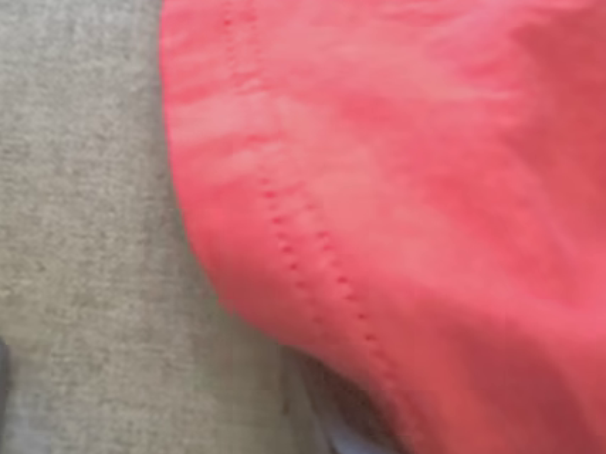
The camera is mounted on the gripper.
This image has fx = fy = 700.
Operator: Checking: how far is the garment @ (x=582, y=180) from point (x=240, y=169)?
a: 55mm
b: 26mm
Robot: a
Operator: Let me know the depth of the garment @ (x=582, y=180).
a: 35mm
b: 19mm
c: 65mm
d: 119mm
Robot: d
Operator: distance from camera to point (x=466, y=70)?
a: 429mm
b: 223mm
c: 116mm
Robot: c
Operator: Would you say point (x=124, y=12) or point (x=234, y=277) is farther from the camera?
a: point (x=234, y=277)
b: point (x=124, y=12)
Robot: b
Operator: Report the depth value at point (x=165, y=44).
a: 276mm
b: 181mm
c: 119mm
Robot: c
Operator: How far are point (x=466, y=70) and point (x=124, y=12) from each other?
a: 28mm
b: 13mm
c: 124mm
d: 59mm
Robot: d
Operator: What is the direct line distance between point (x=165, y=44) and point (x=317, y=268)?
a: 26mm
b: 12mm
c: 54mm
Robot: c
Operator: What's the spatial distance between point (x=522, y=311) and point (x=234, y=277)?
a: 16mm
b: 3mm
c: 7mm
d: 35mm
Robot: d
